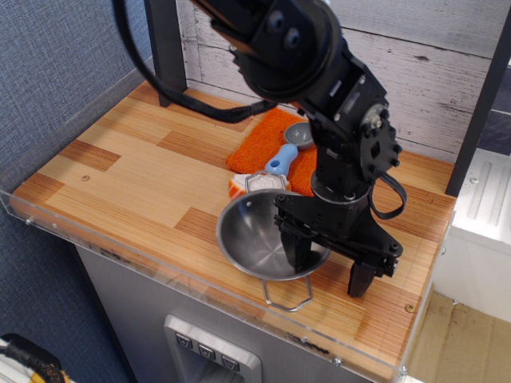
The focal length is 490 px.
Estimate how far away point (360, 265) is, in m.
0.355
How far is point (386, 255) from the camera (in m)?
0.342
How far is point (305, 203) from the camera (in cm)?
37.6
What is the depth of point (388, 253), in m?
0.341
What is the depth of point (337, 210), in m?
0.331
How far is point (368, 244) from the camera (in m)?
0.347
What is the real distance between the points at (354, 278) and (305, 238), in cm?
5.4
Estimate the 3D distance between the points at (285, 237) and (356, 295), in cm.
7.3
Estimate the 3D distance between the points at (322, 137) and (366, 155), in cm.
4.6
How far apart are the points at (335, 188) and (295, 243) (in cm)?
8.2
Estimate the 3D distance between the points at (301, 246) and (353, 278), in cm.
5.2
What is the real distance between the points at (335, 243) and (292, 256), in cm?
4.4
